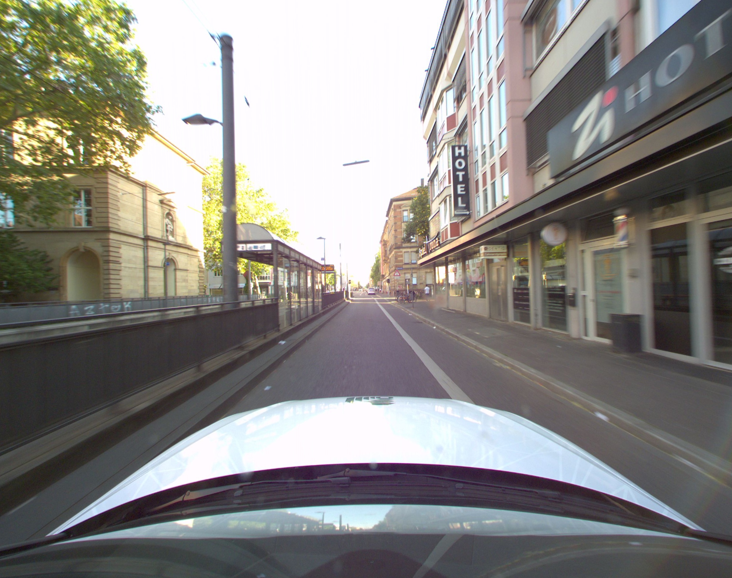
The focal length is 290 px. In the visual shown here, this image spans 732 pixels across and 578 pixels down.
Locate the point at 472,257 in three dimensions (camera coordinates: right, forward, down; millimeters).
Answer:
(5720, 15644, -1675)

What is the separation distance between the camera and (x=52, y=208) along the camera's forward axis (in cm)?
1630

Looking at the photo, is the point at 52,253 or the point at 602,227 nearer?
the point at 602,227

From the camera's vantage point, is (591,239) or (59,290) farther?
(59,290)

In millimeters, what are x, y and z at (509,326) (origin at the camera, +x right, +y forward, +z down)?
(4892, 9923, 1257)

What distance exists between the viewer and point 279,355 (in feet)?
20.4

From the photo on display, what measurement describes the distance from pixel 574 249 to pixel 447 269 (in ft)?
38.1

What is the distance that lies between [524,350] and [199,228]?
3641 cm

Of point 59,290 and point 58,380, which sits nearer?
point 58,380

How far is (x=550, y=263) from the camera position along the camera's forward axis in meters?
8.36

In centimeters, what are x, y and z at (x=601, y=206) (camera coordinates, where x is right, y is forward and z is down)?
(505, 624, -175)

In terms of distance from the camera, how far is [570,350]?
6295 mm

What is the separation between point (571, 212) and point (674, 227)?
186 cm

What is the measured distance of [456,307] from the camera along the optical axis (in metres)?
17.3

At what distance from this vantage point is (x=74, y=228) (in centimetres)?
2173

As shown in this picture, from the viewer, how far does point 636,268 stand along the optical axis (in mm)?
5629

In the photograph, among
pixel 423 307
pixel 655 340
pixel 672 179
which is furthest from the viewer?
pixel 423 307

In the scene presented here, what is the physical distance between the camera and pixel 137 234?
24.5 m

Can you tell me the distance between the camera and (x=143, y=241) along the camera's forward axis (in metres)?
25.0

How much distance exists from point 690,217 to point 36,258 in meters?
33.3

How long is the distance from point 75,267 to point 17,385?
2853cm

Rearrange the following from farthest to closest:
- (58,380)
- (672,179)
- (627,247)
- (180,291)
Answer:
(180,291) → (627,247) → (672,179) → (58,380)

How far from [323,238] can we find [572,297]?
48.1 feet
